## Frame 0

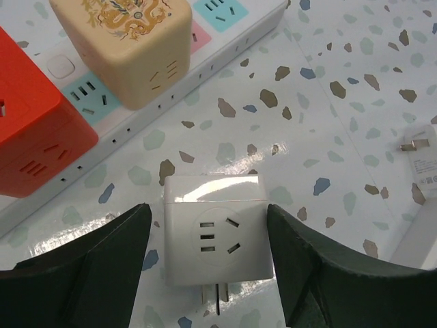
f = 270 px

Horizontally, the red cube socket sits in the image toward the left.
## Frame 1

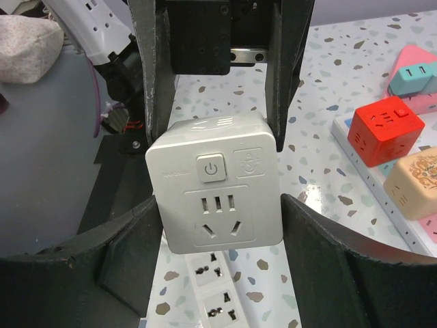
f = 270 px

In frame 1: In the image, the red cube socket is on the right.
